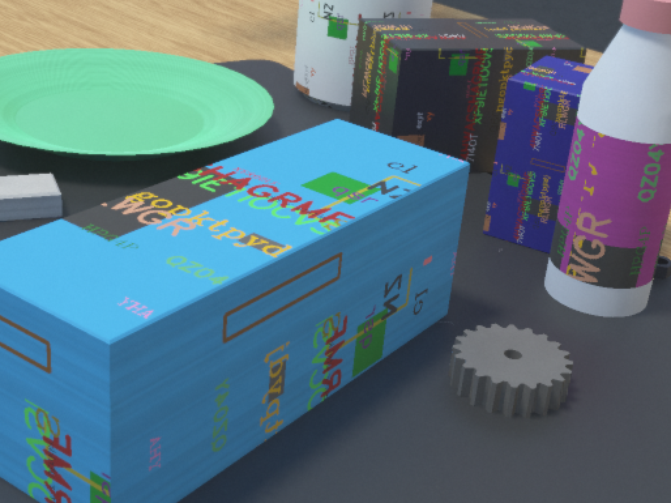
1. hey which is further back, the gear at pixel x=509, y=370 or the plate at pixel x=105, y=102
That's the plate.
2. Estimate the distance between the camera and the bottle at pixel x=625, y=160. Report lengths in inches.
Estimated at 17.9 in.
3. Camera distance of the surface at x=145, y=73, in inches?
Approximately 28.1 in.
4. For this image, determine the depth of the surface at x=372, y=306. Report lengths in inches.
16.3 in from the camera.
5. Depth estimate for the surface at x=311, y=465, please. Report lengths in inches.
The depth is 14.6 in.
